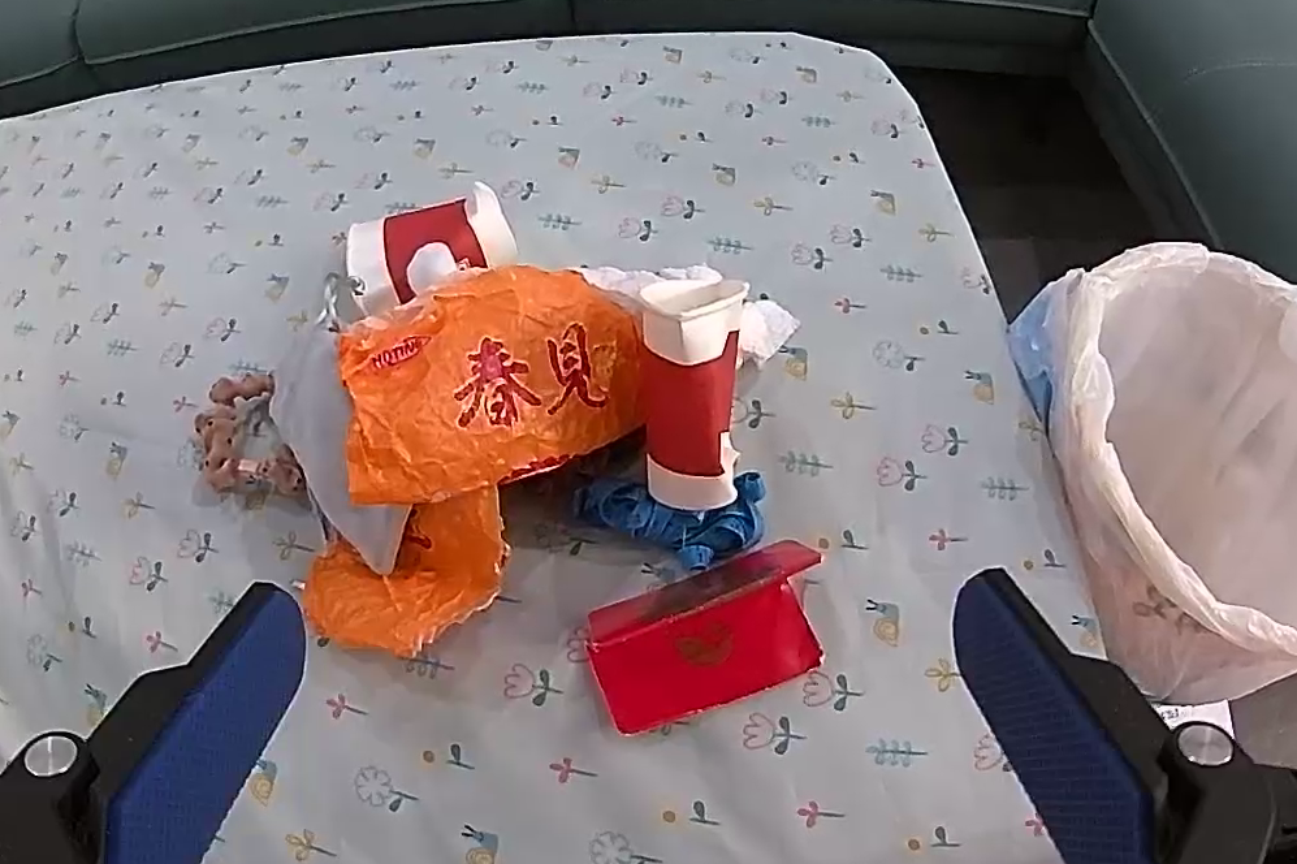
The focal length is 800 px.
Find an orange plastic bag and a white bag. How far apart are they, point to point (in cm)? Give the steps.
Orange plastic bag: at (508, 374), depth ≈ 30.1 cm
White bag: at (1239, 474), depth ≈ 42.5 cm
Difference across the image ≈ 47.2 cm
Depth difference = 42.5 - 30.1 = 12.4 cm
Distance = √(difference across the image² + depth difference²) = √(47.2² + 12.4²) = 48.8 cm
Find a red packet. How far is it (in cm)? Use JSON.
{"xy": [718, 638], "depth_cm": 30.8}
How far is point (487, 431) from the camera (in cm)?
29.2
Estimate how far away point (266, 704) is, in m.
0.095
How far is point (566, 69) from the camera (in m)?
0.547
